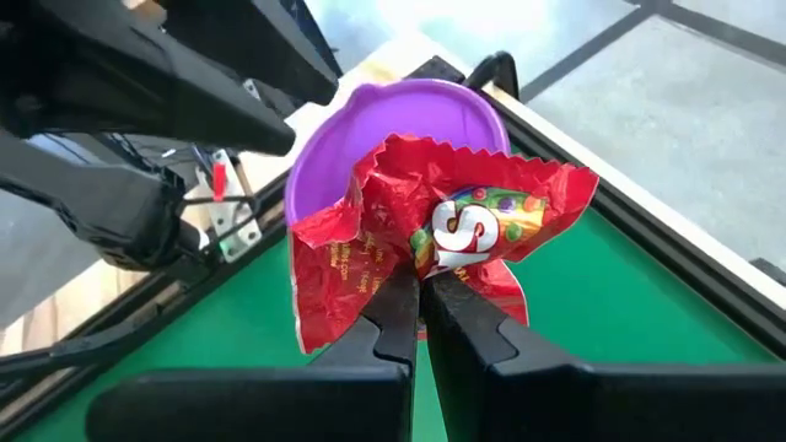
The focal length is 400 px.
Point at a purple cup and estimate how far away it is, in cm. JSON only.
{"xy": [421, 108], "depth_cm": 32.8}
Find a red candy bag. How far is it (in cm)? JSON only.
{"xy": [446, 209], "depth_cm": 10.4}
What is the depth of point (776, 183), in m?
1.06
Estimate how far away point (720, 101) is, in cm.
123.6
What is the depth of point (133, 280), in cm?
53.3
